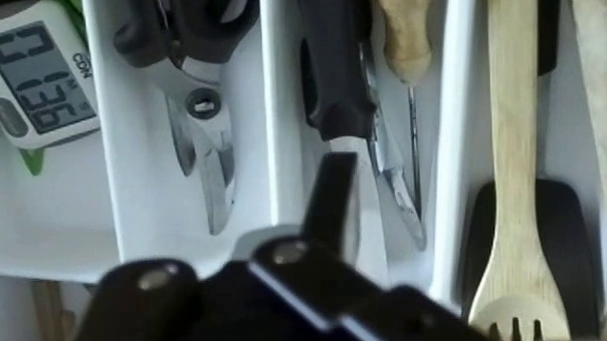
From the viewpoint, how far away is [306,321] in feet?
0.341

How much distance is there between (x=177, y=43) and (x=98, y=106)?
2.13 inches

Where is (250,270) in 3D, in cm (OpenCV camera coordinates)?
(-0.8, 1.5, 11.6)

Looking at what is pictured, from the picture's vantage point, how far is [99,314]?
107mm

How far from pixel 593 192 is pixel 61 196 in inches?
12.73

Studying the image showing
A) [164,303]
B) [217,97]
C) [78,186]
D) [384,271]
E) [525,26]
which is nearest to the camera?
[164,303]

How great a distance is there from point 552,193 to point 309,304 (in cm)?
33.3

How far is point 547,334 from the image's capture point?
389 millimetres

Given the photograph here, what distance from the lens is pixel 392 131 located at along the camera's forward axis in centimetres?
41.3

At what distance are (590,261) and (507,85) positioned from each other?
12.6cm

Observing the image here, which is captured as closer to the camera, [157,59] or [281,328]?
[281,328]

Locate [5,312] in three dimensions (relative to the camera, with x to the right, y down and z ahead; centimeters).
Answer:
(-18.4, 8.7, 50.8)

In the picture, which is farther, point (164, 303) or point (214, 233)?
point (214, 233)

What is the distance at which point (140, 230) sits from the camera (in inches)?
18.02

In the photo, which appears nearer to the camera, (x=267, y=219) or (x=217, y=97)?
(x=217, y=97)

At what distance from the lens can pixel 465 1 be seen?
334mm

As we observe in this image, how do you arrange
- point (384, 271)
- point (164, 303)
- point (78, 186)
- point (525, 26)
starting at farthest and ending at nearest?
1. point (78, 186)
2. point (384, 271)
3. point (525, 26)
4. point (164, 303)

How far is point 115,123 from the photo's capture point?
1.363ft

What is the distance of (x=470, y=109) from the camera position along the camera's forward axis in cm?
36.6

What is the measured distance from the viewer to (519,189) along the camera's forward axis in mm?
365

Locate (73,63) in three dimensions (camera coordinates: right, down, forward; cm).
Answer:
(-12.4, -6.0, 42.5)

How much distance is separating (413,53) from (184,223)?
0.191m

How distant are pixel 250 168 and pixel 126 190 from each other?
2.74 inches
